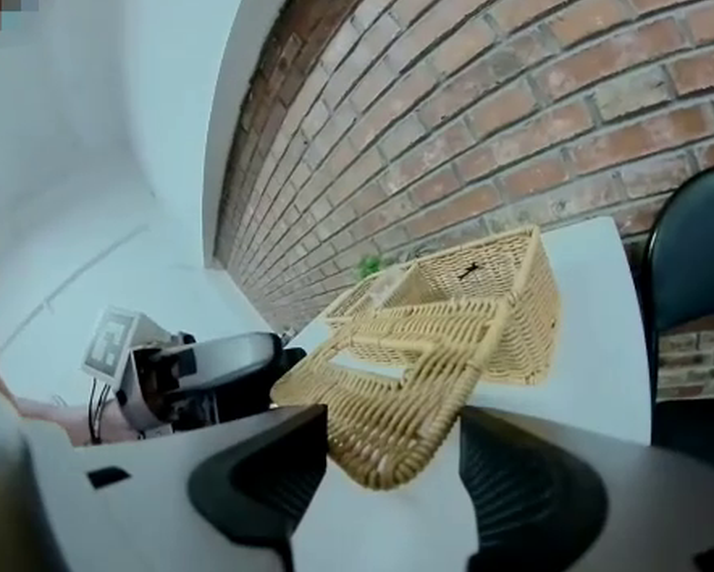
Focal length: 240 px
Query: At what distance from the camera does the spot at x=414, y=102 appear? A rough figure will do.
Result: That's 0.36 meters.
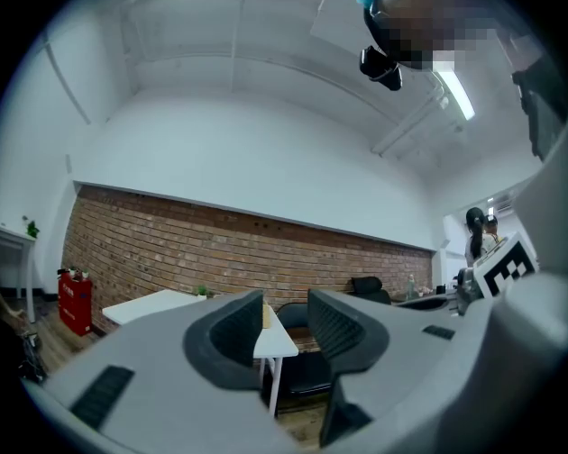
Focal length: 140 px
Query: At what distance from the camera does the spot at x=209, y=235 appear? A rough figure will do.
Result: That's 0.96 meters.
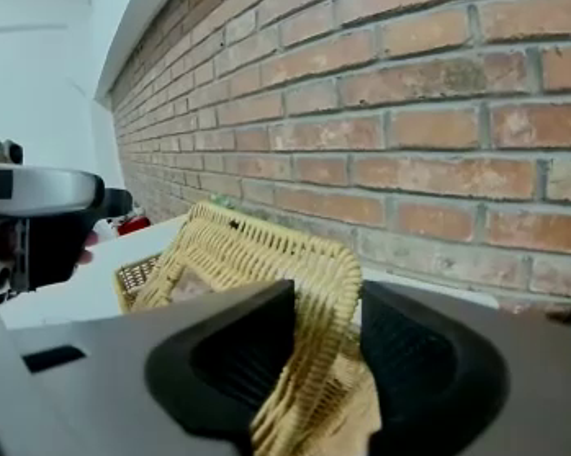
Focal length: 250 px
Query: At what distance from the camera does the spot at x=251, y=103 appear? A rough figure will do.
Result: That's 0.44 meters.
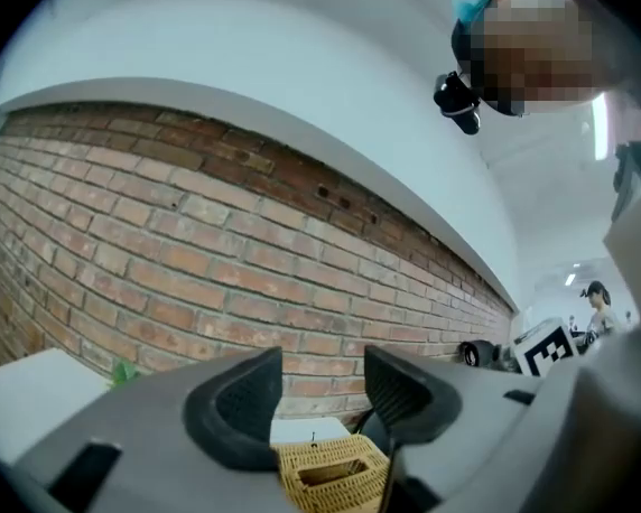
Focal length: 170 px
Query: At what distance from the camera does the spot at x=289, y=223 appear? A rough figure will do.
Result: That's 0.42 meters.
